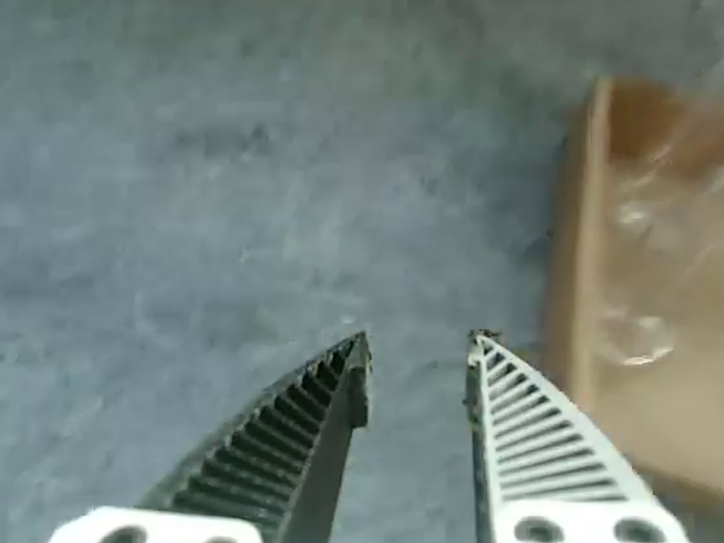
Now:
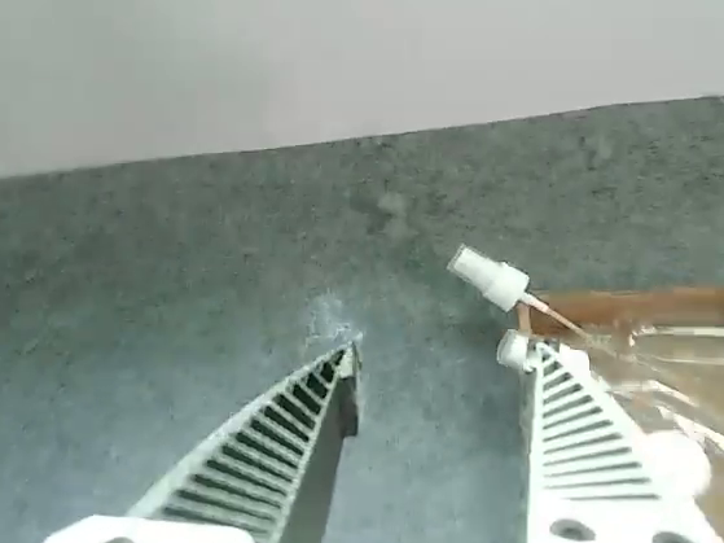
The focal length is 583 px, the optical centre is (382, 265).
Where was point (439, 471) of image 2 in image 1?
[424, 256]
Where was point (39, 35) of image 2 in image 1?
out of view
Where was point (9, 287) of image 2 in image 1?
out of view
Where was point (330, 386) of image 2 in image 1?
on the gripper
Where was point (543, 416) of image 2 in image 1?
on the gripper
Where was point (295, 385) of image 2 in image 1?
on the gripper
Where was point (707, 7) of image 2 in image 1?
out of view
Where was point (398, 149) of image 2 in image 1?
out of view
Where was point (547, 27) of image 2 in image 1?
out of view
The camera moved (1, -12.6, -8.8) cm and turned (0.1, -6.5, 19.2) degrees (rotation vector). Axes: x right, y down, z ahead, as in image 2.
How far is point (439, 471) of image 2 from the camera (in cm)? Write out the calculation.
Same point in image 1: (424, 256)
Lens distortion: small
Corrected for the turn = (424, 256) rotated by (-0.1, 6.5, -19.2) degrees = (485, 232)
Parallax in y = 232 - 471 = -239 px
Pixels from centre = 232 - 265 = -33 px
Depth = (focal length × move down - pixels from centre × move ahead) / parallax = (583 × (-12.6) - (-33) × (-8.8)) / (-239) = (-7345.8 - 290.4) / (-239) = -7636.2 / (-239) = 32.0 cm
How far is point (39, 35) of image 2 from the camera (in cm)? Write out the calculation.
Same point in image 1: out of view, so can't triangulate
Depth ≈ 35.3 cm
